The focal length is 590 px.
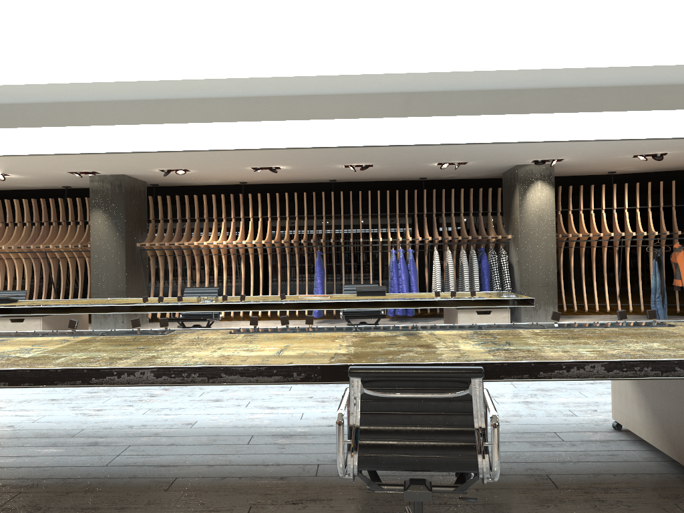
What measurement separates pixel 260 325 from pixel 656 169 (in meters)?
8.09

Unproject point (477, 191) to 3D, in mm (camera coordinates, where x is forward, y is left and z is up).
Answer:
(16051, -3666, 1489)

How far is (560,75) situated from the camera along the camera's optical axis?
16.8 feet

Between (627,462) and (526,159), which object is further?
(526,159)

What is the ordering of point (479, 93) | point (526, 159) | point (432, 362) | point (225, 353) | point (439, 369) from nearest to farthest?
1. point (439, 369)
2. point (432, 362)
3. point (225, 353)
4. point (479, 93)
5. point (526, 159)

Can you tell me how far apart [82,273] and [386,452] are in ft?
36.8

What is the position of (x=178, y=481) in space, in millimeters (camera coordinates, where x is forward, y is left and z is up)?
(3340, 921, -1325)

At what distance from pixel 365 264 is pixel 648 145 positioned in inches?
421

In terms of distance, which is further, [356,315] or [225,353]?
[356,315]

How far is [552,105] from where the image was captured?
217 inches

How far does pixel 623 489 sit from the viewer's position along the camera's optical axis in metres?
3.09

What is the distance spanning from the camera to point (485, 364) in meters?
2.73

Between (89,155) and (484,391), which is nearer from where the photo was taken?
(484,391)

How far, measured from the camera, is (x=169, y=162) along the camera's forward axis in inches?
370

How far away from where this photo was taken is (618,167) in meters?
11.1

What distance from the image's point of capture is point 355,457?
7.10 feet

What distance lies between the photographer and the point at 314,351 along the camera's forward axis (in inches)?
126

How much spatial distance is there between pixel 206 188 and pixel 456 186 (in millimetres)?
6118

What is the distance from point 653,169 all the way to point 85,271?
15812 mm

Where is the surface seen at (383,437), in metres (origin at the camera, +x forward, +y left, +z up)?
(2.18, -0.15, -0.70)

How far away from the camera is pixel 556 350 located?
3.06m

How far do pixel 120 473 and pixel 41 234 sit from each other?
9732mm

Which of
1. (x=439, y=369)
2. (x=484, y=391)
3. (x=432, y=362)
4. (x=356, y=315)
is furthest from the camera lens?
(x=356, y=315)
